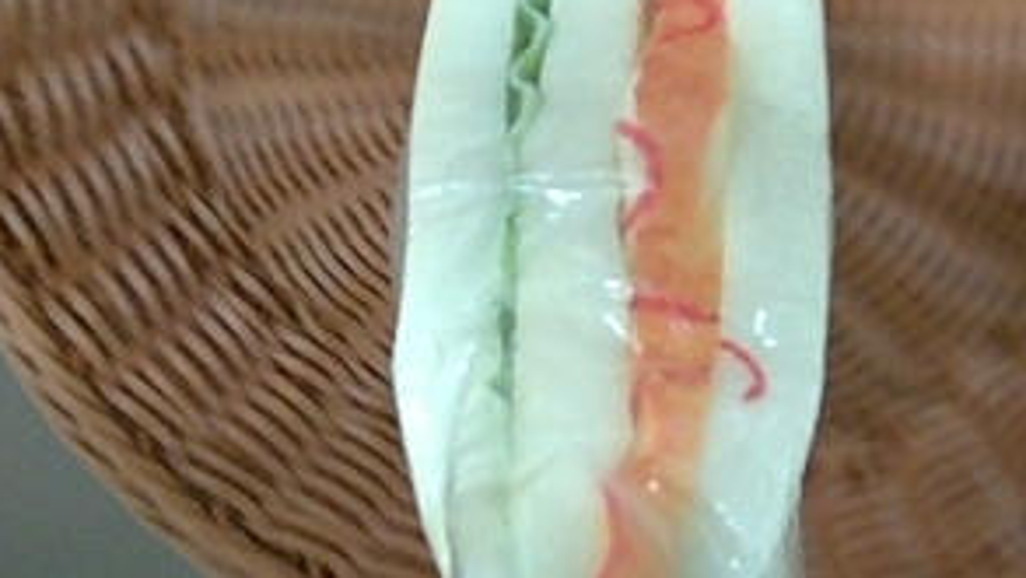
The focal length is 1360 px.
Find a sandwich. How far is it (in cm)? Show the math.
Pixel: (621, 338)
Opposite edges: (395, 386), (819, 406)
Size in pixels = √((819 - 395)² + (406 - 386)²) = 424 px
Physical size ≈ 4.4 cm
Distance = focal length · physical size / size in pixels = 1360 · 4.4 / 424 = 14.1 cm
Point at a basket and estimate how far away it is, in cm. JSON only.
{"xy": [204, 22], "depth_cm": 31.3}
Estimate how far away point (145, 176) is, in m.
0.314
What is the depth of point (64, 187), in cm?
29.9
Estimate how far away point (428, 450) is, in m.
0.137
